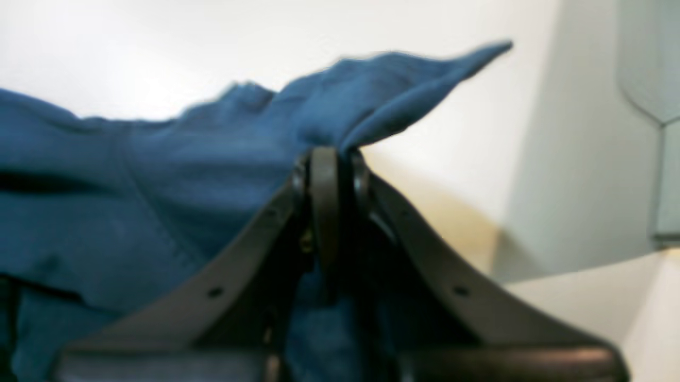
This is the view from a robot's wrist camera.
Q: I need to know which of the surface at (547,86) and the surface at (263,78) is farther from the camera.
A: the surface at (547,86)
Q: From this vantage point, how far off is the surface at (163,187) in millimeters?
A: approx. 158 mm
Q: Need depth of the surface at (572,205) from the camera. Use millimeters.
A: approx. 219 mm
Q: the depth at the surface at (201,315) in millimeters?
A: approx. 50 mm
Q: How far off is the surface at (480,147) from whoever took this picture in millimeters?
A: approx. 212 mm
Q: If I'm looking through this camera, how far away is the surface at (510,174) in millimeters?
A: approx. 213 mm
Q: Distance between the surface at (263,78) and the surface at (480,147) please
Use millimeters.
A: approx. 159 mm
